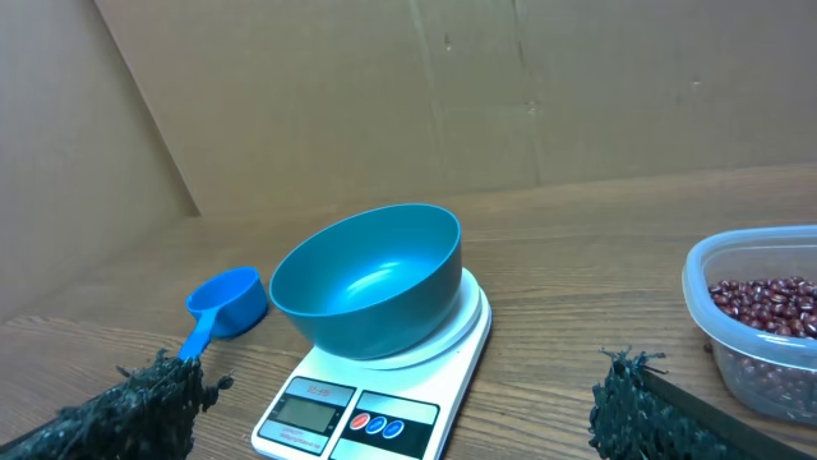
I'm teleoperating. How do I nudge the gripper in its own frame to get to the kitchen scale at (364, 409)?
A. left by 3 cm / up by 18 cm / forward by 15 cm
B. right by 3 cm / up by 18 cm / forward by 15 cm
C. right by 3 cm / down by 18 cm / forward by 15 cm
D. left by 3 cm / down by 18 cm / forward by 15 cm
D
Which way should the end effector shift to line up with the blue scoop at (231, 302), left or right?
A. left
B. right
A
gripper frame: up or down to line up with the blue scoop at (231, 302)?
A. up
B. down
B
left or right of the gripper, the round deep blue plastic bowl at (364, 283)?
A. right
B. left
B
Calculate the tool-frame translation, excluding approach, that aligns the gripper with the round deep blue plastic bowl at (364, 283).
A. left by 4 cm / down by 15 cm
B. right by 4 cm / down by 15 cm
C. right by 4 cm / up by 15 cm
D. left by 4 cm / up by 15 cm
A
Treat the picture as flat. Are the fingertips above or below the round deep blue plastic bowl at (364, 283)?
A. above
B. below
B
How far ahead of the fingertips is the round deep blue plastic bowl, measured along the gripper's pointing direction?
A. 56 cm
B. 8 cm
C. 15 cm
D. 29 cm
D
